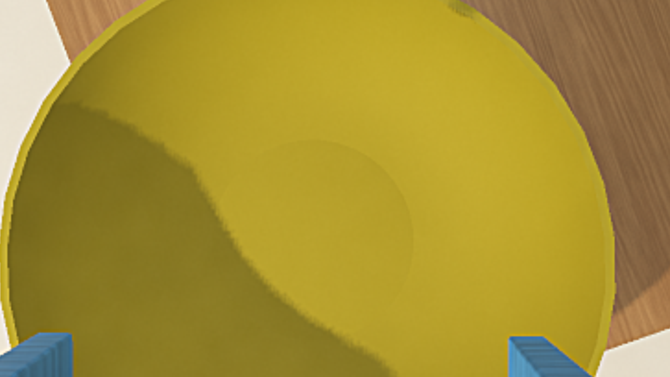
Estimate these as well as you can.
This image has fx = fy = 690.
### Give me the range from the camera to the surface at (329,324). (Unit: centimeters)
The depth is 27.5 cm.

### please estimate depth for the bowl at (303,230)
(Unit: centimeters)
I'd estimate 27.2 cm.

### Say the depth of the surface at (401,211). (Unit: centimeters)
Close to 26.9 cm.

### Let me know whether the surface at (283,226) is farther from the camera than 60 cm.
No.

